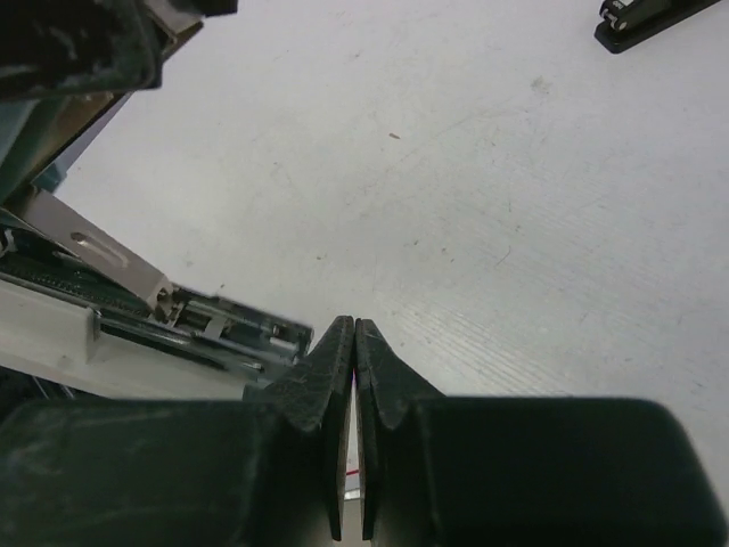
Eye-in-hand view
What's the 3D distance pixel column 677, row 168 to pixel column 591, row 382?
16.4 cm or so.
From the viewpoint of this shot, is pixel column 500, row 497 under 7 cm away? Yes or no?
yes
what is distance of pixel column 177, row 90 to the camera
Its depth is about 56.1 cm.
Pixel column 677, row 168 — depth?
31.0 cm from the camera.
